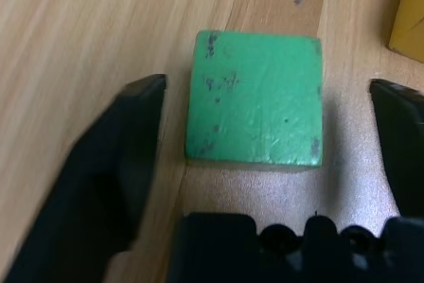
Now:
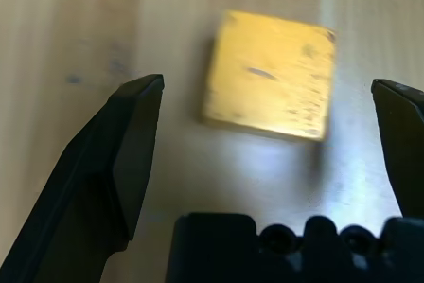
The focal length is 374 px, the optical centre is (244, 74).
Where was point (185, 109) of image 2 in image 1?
[369, 30]
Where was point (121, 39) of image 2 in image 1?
out of view
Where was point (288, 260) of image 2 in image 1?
on the gripper
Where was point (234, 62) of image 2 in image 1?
out of view
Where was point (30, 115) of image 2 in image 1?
[229, 8]
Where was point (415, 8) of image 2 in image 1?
out of view
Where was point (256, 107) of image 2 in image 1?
out of view
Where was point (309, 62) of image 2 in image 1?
out of view
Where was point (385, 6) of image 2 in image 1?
out of view
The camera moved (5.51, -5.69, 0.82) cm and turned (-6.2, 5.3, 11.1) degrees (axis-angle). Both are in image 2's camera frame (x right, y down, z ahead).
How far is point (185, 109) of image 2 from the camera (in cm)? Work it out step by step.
In image 1: (369, 30)
Lens distortion: small
With the camera's turn undone = (369, 30) rotated by (6.2, -5.3, -11.1) degrees = (319, -30)
Parallax in y = -30 - 109 = -139 px
Pixels from centre = -30 - 74 = -104 px
Depth = (focal length * move down - pixels from centre * move ahead) / parallax = (374 * (-5.69) - (-104) * 0.82) / (-139) = (-2128.06 - (-85.28)) / (-139) = -2042.78 / (-139) = 14.7 cm
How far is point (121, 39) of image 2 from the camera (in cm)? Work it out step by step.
In image 1: out of view, so can't triangulate
Estimated depth ≈ 15.2 cm
